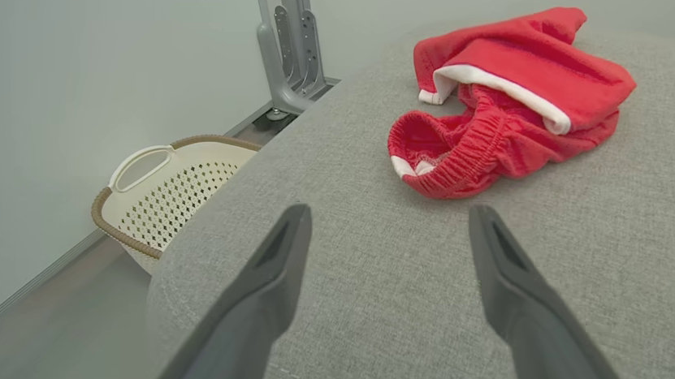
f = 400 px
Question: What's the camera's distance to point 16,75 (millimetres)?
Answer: 505 mm

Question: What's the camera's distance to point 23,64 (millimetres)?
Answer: 509 mm

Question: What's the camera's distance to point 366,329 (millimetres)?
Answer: 188 mm

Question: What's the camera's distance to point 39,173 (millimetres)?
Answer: 562 mm

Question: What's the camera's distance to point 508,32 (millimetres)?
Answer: 251 mm

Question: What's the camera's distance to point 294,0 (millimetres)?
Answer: 919 mm

